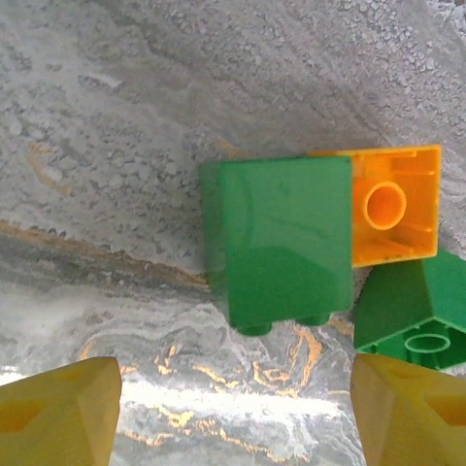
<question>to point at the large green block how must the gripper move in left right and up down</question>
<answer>0.4 inches right and 1.2 inches up.</answer>
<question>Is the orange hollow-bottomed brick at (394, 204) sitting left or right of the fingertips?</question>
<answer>Right.</answer>
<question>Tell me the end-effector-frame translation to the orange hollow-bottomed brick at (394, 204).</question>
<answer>1.8 inches right, 1.3 inches up and 1.3 inches forward.</answer>
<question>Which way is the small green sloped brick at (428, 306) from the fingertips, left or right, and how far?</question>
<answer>2.1 inches right.</answer>
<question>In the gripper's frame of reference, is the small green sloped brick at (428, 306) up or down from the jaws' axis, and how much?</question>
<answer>0.3 inches up.</answer>
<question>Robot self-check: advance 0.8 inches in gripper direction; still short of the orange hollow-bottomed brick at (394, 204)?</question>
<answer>Yep.</answer>
